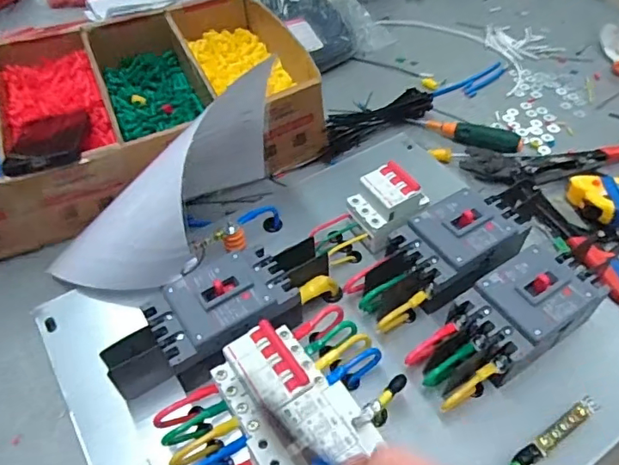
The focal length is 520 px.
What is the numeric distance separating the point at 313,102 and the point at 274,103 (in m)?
0.060

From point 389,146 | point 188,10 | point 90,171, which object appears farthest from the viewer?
point 188,10

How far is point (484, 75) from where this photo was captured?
0.863 metres

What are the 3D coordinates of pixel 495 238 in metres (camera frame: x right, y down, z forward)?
(0.184, 0.006, 0.516)

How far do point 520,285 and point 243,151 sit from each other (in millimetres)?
361

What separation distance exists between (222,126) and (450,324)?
0.333 meters

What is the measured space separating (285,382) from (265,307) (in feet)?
0.264

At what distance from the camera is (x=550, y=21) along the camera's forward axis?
0.984 m

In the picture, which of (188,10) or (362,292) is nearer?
(362,292)

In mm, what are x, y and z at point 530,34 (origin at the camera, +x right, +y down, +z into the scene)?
(408, -366, 963)

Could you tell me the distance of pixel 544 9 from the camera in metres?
1.013

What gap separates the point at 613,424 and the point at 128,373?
1.413 feet

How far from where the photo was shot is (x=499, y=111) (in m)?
0.806

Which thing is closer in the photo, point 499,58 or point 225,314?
point 225,314

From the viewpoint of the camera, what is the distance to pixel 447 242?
0.511m

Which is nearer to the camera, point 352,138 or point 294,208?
point 294,208

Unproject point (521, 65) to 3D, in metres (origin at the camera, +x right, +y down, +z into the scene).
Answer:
(0.360, -0.284, 0.887)

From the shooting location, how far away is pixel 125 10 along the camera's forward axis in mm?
1008

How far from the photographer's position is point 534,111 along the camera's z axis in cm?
80.1

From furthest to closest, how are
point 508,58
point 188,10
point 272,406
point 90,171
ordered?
point 508,58 > point 188,10 > point 90,171 > point 272,406

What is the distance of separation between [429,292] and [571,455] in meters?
0.181

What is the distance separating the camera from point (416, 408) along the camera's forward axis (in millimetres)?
473

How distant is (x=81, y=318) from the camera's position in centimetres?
53.8
